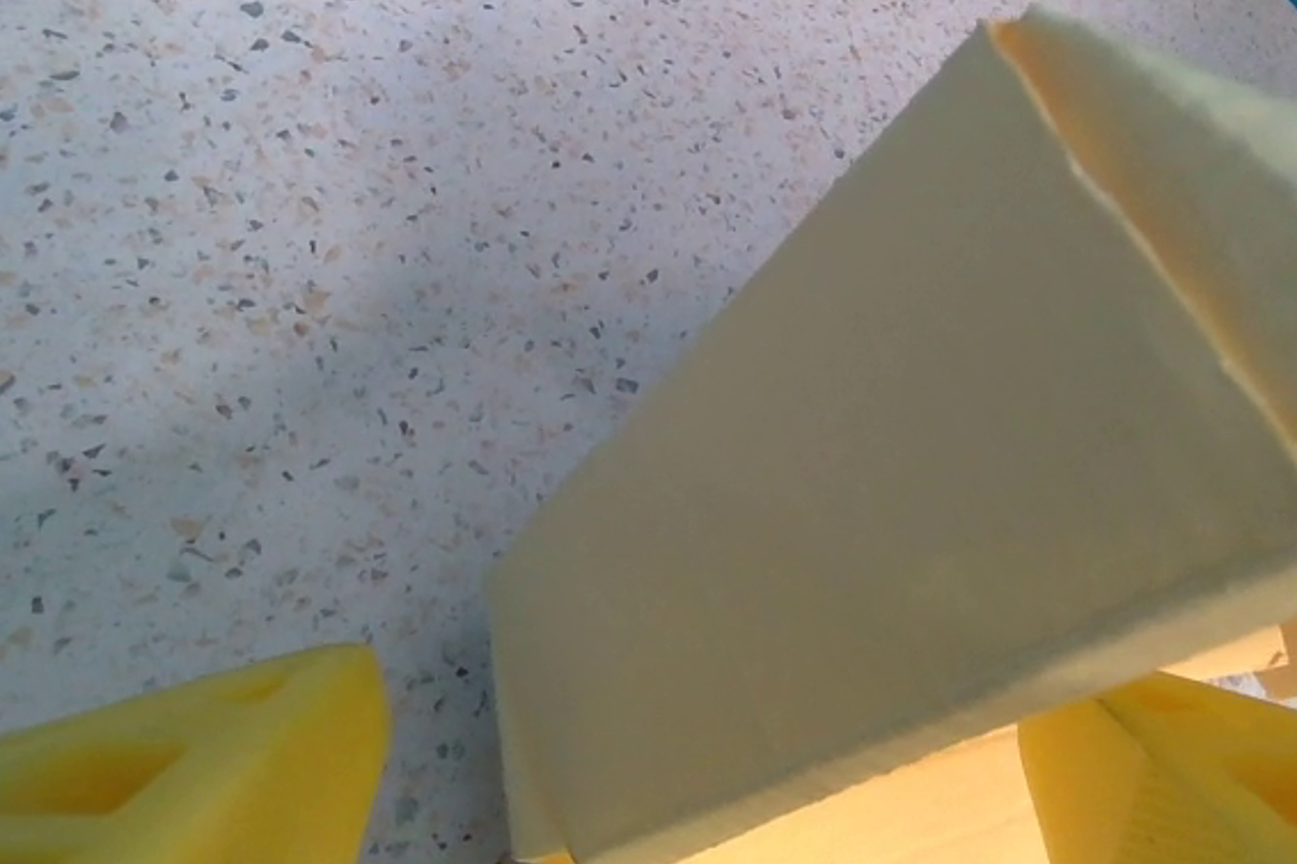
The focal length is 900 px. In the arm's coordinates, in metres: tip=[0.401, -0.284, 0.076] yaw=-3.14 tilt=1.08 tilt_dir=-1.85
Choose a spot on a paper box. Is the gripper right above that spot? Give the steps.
Paper box: pixel (920, 509)
Spot straight below the gripper: (701, 695)
Gap right in the image ≈ -0.001 m
Gap up in the image ≈ 0.007 m
Image right, in the arm's axes = (cos(yaw), sin(yaw)) = (cos(-3.14), sin(-3.14)) = (-1.000, -0.002)
Image up, in the arm's axes = (-sin(yaw), cos(yaw)) = (0.002, -1.000)
Move = gap right × image right + gap up × image up = -0.001 × (-1.000, -0.002) + 0.007 × (0.002, -1.000) = (0.001, -0.007) m
New position = tip + move = (0.401, -0.284) + (0.001, -0.007) = (0.402, -0.291) m
Distance to move = √(0.001² + (-0.007)²) = 0.007 m
Lined up (within 0.02 m)? 0.007 < 0.02, so yes
